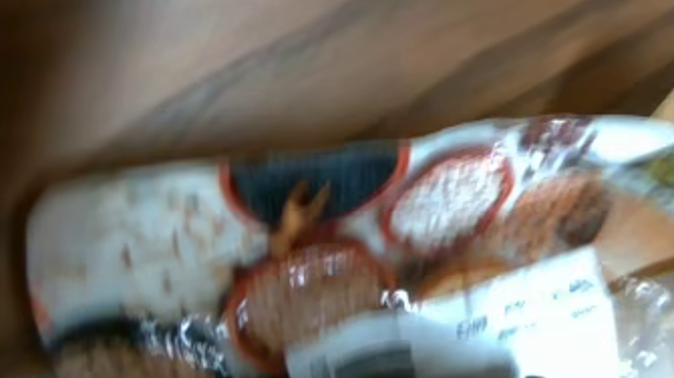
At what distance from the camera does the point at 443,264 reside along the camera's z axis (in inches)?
3.77

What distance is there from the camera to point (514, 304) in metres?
0.096

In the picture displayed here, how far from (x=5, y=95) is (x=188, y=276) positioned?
0.031 meters

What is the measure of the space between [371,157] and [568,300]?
0.038m

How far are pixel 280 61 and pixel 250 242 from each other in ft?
0.085

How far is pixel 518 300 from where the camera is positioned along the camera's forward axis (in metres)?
0.097

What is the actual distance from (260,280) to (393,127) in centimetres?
3.2

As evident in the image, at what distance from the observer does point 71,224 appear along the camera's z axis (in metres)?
0.088

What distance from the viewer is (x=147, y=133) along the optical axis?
0.090 metres

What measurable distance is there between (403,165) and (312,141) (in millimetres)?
14

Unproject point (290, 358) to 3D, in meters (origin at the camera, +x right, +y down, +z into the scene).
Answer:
(-0.006, 0.024, 0.092)

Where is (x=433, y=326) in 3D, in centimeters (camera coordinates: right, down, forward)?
(1.4, 2.0, 9.4)

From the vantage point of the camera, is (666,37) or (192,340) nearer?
(192,340)

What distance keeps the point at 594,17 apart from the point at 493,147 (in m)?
0.036

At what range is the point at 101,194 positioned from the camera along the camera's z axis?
0.088 meters

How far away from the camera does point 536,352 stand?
0.317ft

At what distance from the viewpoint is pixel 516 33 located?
0.108 meters

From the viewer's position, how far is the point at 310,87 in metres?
0.097

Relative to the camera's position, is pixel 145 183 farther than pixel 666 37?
No

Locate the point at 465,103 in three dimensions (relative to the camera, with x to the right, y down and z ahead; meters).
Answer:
(0.022, -0.014, 0.108)

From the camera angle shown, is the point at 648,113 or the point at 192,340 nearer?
the point at 192,340
